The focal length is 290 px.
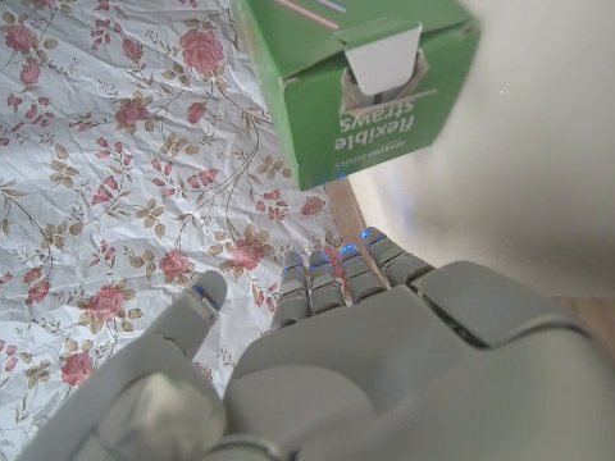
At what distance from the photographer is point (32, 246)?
50.6 cm

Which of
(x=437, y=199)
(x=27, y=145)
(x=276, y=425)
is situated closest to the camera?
(x=276, y=425)

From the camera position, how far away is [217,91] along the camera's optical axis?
568 mm

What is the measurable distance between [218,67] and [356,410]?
2.111 feet

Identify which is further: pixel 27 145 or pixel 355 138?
pixel 27 145

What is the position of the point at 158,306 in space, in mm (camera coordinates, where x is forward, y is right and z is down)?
(492, -251, 119)

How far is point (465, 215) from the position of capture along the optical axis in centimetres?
11.8

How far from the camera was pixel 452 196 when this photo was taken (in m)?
0.123

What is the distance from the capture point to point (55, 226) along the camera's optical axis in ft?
1.684

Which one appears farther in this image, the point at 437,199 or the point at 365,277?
the point at 437,199

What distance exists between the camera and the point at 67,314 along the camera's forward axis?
487mm

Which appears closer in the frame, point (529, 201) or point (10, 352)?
point (529, 201)

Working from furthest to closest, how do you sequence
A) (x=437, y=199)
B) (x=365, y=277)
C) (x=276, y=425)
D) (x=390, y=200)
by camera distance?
(x=390, y=200)
(x=437, y=199)
(x=365, y=277)
(x=276, y=425)

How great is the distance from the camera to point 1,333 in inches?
18.88

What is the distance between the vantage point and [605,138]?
0.063 m

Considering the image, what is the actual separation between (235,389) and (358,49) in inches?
3.39

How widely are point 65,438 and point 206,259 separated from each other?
47.5cm

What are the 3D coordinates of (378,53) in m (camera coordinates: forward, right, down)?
(0.081, 0.020, -0.046)

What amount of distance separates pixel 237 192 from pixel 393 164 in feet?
1.337

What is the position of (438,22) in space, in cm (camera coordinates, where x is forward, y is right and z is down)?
(8.5, 3.9, -5.7)

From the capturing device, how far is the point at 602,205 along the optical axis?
68 mm

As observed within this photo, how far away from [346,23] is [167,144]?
53.5cm

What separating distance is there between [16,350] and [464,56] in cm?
68.3
